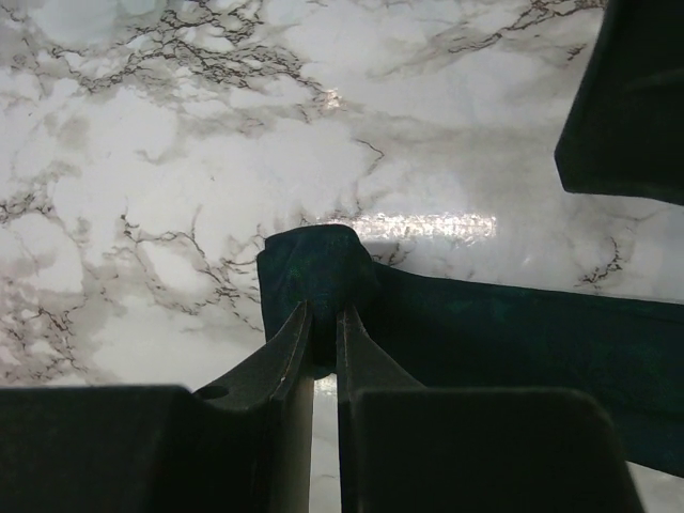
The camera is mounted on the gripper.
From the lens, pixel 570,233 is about 0.158 meters away.
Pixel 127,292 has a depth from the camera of 0.241 meters.
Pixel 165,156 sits 0.232 meters from the camera.
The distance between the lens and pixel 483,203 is 0.170 meters.
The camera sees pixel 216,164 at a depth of 0.219 meters.
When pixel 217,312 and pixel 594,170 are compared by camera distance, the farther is pixel 217,312.
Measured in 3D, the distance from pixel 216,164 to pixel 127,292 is 0.093 meters.
